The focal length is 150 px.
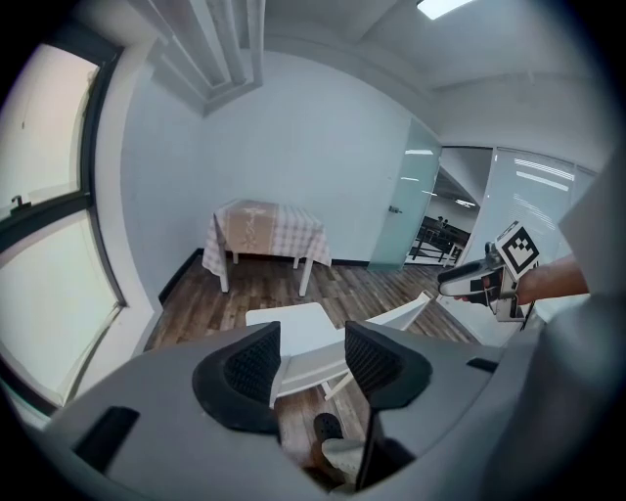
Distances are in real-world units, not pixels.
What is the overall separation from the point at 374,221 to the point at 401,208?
1.570 feet

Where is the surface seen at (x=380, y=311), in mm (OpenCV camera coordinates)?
(696, 655, 1443)

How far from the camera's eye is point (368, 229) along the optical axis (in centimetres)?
205.0

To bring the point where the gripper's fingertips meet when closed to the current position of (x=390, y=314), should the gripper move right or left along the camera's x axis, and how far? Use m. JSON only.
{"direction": "right", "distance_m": 0.124}

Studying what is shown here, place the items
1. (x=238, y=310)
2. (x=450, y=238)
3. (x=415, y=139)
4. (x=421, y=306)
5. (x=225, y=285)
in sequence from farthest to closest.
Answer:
(x=450, y=238), (x=415, y=139), (x=225, y=285), (x=238, y=310), (x=421, y=306)

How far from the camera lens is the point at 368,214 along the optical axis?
6.403 ft

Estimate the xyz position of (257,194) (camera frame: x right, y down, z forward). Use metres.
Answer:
(-0.620, -0.603, 1.466)

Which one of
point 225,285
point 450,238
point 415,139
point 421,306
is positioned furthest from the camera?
point 450,238

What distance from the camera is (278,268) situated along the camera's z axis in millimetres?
1750

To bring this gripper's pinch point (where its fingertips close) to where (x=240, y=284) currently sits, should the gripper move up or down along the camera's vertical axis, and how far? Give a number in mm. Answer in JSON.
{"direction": "down", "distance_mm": 277}

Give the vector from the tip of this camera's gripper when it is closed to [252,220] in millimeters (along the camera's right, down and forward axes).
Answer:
(-438, -258, 846)

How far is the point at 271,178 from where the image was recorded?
1440mm

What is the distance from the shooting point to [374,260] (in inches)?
86.21

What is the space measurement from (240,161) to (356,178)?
133.8 cm

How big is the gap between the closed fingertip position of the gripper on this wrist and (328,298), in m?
1.43

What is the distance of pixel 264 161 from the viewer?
1.35 metres

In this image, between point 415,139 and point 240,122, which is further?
point 415,139

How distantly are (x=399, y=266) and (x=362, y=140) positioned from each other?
213.2 centimetres

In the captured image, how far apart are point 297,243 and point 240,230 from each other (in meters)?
0.43

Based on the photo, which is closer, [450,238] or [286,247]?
[286,247]

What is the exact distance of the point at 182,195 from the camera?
1023 millimetres

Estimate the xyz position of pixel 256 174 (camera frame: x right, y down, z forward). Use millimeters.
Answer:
(-614, -791, 1382)

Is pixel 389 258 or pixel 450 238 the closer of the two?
pixel 389 258

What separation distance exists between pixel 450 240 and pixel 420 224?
2.71m

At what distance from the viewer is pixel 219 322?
3.003 ft

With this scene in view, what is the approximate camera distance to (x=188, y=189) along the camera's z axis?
1.10 m

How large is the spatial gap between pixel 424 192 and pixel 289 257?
2.33 m
